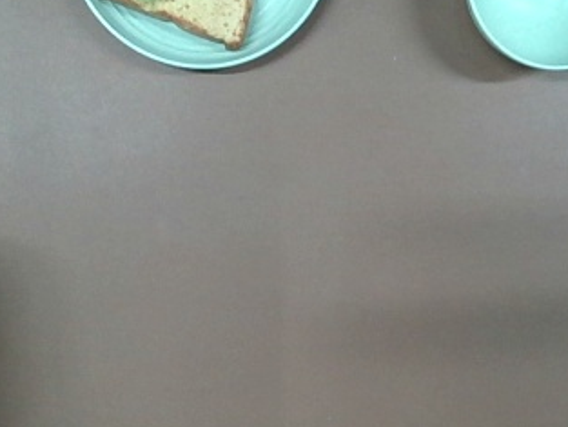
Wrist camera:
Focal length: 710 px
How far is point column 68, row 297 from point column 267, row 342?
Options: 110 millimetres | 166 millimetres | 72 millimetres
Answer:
166 millimetres
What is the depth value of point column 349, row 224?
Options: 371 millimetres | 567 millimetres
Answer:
567 millimetres
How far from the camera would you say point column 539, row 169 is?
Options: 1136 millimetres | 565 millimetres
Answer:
565 millimetres
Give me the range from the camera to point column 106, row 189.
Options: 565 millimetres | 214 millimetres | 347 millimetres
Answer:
565 millimetres
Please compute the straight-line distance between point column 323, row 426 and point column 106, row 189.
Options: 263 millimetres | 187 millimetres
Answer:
263 millimetres
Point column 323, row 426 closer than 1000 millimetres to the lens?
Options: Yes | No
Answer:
Yes
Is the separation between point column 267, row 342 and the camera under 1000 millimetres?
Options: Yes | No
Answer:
Yes
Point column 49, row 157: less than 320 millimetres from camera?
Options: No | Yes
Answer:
No
